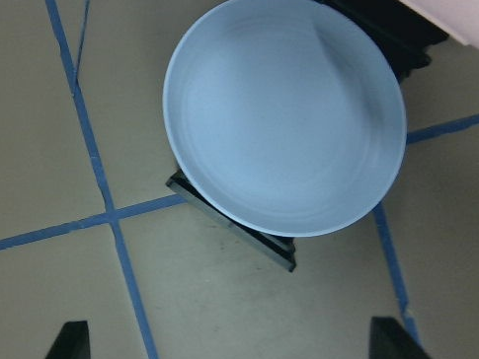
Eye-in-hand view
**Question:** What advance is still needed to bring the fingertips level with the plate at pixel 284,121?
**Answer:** 25.5 centimetres

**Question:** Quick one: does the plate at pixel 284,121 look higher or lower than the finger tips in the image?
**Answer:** higher

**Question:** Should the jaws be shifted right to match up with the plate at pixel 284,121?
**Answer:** yep

